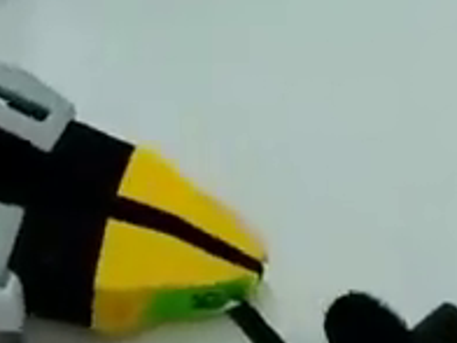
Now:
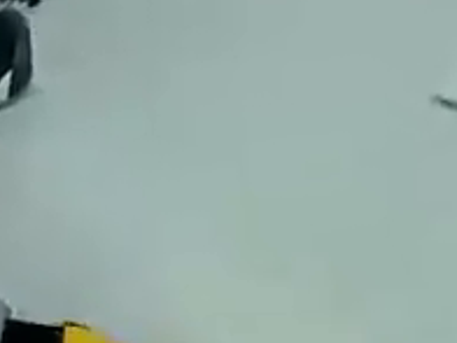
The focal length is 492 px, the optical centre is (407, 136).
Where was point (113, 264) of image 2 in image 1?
[161, 117]
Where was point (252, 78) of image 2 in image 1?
out of view
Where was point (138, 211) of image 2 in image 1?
[195, 75]
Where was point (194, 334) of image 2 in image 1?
[244, 199]
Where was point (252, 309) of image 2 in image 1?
[310, 189]
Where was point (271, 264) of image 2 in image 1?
[333, 154]
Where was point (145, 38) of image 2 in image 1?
out of view
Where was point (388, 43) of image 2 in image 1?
out of view
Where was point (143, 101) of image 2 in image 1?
out of view
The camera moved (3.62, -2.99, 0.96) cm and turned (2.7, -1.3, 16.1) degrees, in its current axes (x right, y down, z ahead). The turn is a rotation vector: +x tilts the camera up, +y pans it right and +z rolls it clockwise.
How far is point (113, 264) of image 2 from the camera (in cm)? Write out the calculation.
Match in image 1: (161, 117)
Lens distortion: too large to triangulate
Depth by eye ≈ 20.6 cm
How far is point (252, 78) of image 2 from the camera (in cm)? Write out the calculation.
Match in image 1: out of view, so can't triangulate
Depth by eye ≈ 37.1 cm
